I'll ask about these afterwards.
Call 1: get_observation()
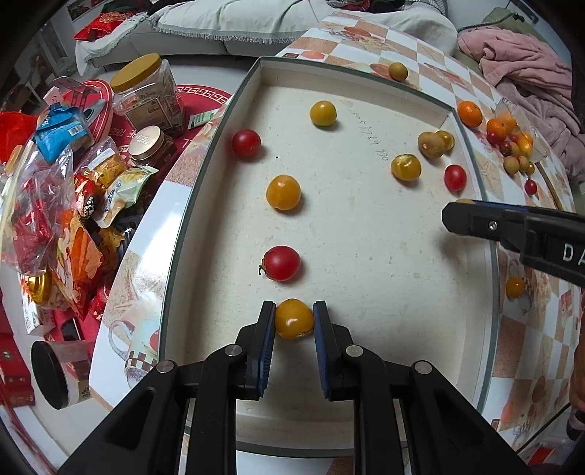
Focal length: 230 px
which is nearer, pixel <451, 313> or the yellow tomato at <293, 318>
The yellow tomato at <293, 318>.
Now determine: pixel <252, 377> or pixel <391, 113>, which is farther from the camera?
Pixel <391, 113>.
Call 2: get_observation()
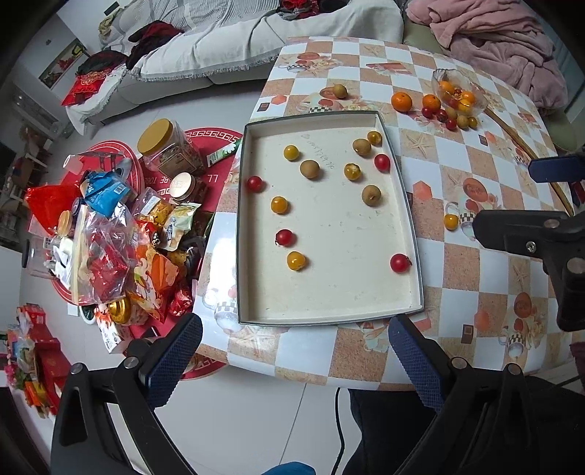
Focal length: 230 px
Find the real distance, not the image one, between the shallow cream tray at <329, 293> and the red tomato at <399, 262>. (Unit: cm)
9.1 cm.
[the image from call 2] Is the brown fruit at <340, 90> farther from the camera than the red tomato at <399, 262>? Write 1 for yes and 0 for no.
1
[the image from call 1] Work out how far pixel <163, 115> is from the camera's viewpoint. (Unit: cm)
32.5 cm.
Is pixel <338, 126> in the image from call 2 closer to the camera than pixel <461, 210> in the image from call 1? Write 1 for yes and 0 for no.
0
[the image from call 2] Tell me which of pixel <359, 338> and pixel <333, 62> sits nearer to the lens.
Pixel <359, 338>.
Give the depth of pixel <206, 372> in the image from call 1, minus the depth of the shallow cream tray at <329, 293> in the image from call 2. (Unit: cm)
-20.5 cm.
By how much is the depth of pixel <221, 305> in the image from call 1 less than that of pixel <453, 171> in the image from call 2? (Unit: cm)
14.8 cm.
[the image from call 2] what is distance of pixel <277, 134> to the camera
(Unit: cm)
33.3 cm.
